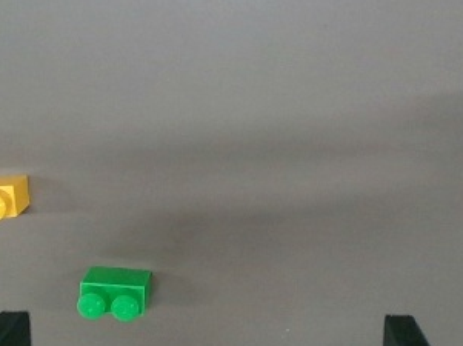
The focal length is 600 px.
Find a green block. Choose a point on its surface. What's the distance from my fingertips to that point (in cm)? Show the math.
Where the fingertips would meet: at (210, 327), depth ≈ 16.4 cm
Green block: at (117, 291), depth ≈ 57.0 cm
Forward = object depth - fingertip depth = 57.0 - 16.4 = 40.6 cm
Right of the fingertips ≈ -11.4 cm
Down from the fingertips ≈ 11.9 cm
Straight-line distance = sqrt(forward^2 + right^2 + down^2) = sqrt(40.6^2 + (-11.4)^2 + 11.9^2) = 43.8 cm
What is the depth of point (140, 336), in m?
0.623
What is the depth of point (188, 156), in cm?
59.2
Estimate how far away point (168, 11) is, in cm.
56.9
